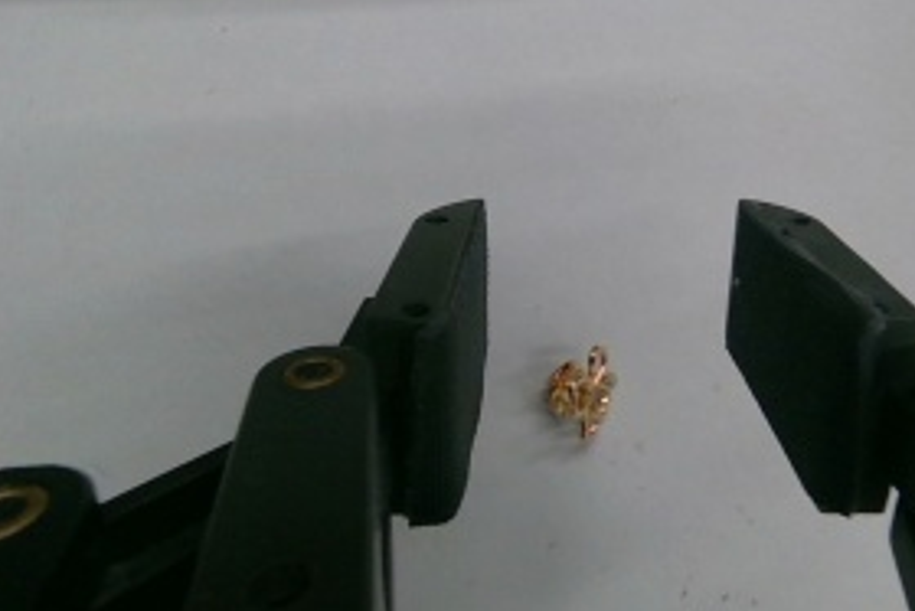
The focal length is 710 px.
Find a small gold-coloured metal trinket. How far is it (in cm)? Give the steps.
Position in the image: (583, 393)
Edges: (562, 419), (606, 361)
Apparent size = √((606 - 562)² + (419 - 361)²) = 73 px
True size ≈ 1.5 cm
Depth = focal length · true size / apparent size = 710 · 1.5 / 73 = 14.6 cm
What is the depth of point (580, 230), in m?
0.163
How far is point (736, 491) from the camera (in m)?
0.154
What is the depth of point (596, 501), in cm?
14.4
